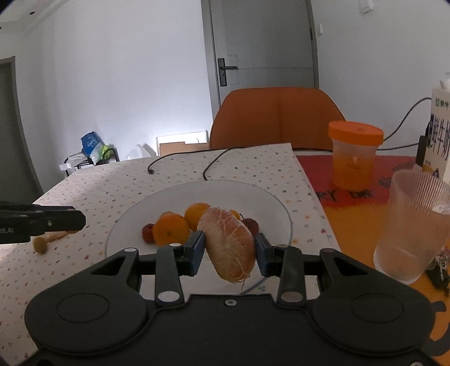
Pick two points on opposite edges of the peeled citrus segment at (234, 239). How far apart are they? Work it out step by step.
True size ~ 3.0 cm
Edges: (207, 253), (250, 232)
Size in the image = sqrt((250 - 207)**2 + (253 - 232)**2) = 48 px
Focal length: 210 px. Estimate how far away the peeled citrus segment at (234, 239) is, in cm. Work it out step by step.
Depth = focal length * true size / size in the image = 210 * 3.0 / 48 = 13.1 cm
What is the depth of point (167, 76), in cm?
152.9
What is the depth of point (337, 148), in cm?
31.8
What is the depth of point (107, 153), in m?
1.711
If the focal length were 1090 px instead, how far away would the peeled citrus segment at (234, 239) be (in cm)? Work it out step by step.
Depth = focal length * true size / size in the image = 1090 * 3.0 / 48 = 68.1 cm
